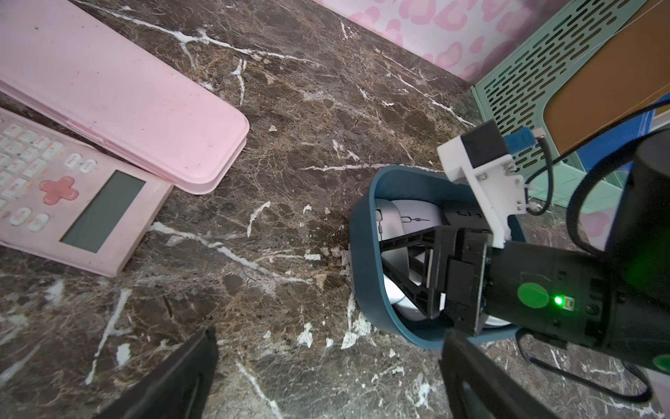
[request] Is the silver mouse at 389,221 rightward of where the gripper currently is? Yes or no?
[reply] Yes.
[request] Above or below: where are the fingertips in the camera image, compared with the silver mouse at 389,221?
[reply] Below.
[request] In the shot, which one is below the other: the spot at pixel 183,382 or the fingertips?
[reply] The spot at pixel 183,382.
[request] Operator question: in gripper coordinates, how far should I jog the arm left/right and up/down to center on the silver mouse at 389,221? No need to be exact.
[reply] Right by 3 in, down by 2 in.
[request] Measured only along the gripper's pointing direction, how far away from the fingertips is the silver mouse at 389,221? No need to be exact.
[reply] Around 7 in.
